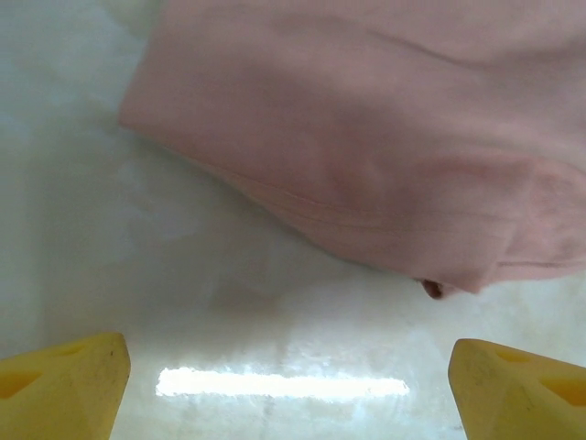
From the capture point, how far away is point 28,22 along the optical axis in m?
0.087

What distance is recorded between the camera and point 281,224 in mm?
108

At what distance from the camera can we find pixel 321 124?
10.7cm

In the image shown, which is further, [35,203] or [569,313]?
[569,313]

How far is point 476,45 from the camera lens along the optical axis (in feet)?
0.382

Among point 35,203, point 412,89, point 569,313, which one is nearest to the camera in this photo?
point 35,203

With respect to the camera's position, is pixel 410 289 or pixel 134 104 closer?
pixel 134 104

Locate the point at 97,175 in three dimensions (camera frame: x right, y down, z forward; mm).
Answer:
(-50, -13, 95)

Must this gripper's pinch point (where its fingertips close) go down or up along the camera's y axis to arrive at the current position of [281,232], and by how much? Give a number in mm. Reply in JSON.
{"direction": "up", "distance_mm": 31}

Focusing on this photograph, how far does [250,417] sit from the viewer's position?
115mm

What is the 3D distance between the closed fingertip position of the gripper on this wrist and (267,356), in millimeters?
22

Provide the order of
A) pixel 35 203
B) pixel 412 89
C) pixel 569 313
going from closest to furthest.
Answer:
pixel 35 203
pixel 412 89
pixel 569 313

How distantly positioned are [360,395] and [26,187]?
11.9 centimetres

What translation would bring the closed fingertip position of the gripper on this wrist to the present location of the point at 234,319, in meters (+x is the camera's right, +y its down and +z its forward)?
(-0.017, -0.005, 0.015)

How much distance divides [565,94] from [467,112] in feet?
0.131

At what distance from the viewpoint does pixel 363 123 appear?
109mm

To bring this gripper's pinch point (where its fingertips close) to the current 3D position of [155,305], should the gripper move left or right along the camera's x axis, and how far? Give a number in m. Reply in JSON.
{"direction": "left", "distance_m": 0.039}

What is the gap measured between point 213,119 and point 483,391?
0.311 ft

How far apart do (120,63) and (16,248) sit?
55mm

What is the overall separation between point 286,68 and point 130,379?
3.96 inches

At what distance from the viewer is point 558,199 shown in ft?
0.432

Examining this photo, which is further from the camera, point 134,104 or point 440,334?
point 440,334

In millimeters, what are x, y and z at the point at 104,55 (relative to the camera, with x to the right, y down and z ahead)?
(-47, -43, 92)

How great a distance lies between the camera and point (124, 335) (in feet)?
0.335

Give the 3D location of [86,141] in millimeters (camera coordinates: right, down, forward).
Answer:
(-52, -21, 94)

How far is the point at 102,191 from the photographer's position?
3.78 inches
